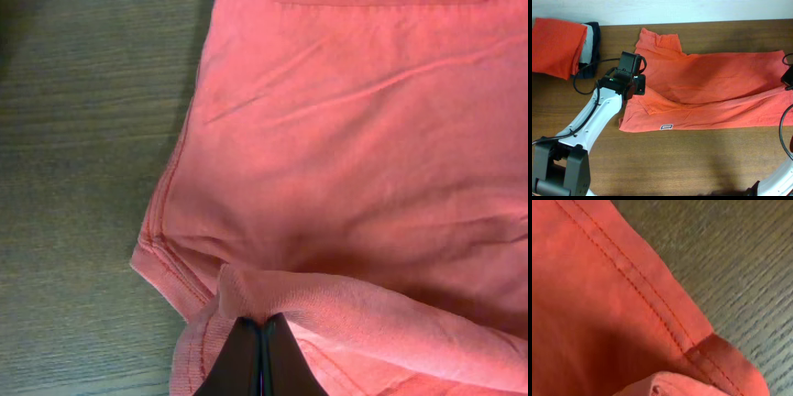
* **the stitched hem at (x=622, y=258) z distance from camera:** 15.4 cm
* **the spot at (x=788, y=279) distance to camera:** 16.2 cm
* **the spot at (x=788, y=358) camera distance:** 16.4 cm
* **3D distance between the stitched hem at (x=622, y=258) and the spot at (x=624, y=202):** 2.6 cm
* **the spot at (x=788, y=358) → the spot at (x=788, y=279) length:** 3.8 cm
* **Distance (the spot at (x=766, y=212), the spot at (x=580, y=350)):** 10.7 cm
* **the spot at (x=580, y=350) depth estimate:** 15.6 cm
